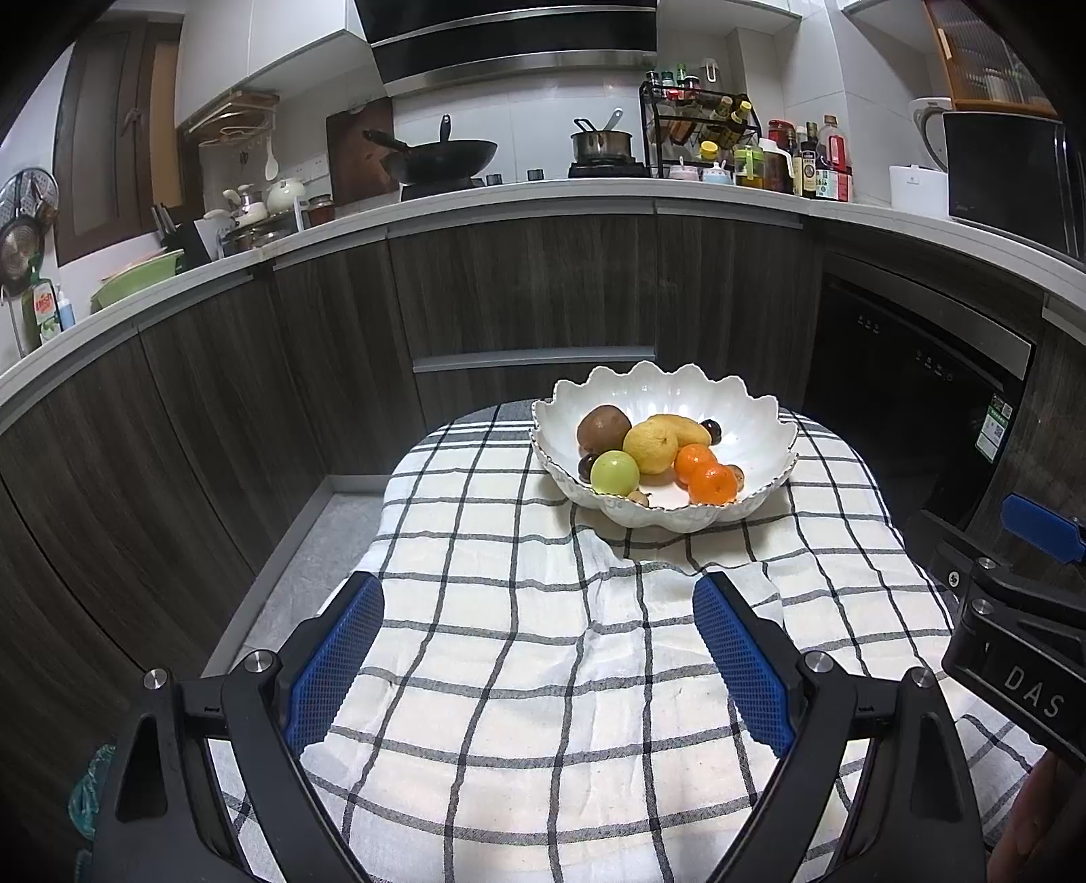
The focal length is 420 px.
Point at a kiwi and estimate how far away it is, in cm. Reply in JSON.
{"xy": [603, 427], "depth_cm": 44.4}
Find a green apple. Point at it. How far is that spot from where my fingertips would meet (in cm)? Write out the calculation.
Where the fingertips would meet: at (536, 571), depth ≈ 13.1 cm
Green apple: at (614, 471), depth ≈ 39.0 cm
Forward = object depth - fingertip depth = 39.0 - 13.1 = 25.9 cm
Right of the fingertips ≈ 7.3 cm
Down from the fingertips ≈ -2.6 cm
Distance = √(forward² + right² + down²) = √(25.9² + 7.3² + (-2.6)²) = 27.0 cm
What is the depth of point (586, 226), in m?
0.777
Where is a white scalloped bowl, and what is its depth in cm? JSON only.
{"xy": [739, 414], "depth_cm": 46.5}
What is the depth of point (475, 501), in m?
0.437
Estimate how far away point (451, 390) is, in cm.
102.5
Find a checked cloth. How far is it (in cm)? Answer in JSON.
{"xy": [530, 652], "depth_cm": 28.3}
